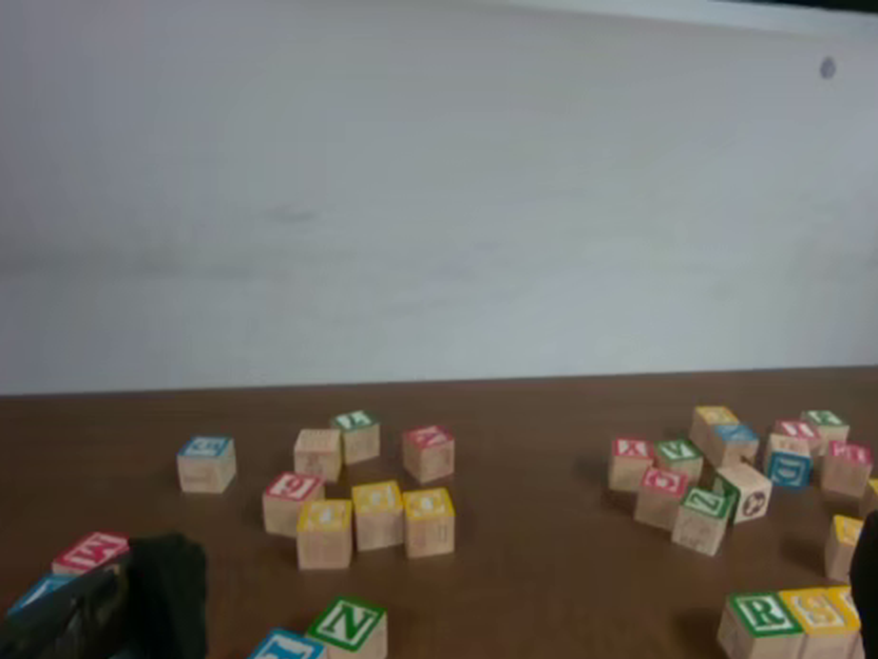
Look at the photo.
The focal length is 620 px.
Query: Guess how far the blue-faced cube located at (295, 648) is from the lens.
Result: From the viewpoint of this photo, the blue-faced cube located at (295, 648) is 11.6in away.
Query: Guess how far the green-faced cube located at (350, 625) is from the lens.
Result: From the viewpoint of this photo, the green-faced cube located at (350, 625) is 12.2in away.
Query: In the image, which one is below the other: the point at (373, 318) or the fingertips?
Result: In the image, the fingertips are below the point at (373, 318).
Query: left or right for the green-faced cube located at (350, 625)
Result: To line up with the green-faced cube located at (350, 625), the gripper must shift left.
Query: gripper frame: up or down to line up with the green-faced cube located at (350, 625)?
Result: In the gripper's own frame, the vertical direction toward the green-faced cube located at (350, 625) is down.
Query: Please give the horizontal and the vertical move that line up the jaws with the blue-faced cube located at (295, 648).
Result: The end effector points straight at the blue-faced cube located at (295, 648) after shifting 4.0in to the left and 7.4in down.
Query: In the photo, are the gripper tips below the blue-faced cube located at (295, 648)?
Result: No.
